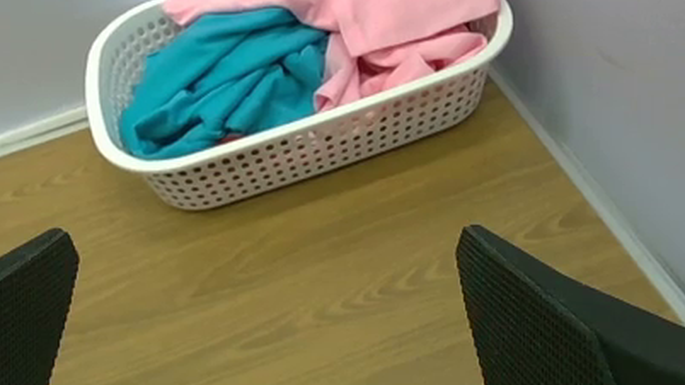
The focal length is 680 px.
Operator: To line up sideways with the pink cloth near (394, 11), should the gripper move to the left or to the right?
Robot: Right.
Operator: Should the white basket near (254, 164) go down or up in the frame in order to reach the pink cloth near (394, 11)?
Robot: Up.
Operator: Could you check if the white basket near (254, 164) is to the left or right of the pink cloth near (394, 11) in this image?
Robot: Left.
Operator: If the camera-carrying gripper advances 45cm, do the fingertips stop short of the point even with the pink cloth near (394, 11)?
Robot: No.
